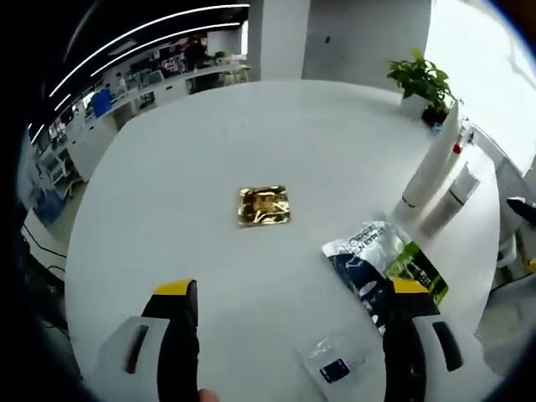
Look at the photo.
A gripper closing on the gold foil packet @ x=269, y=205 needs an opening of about 67mm.
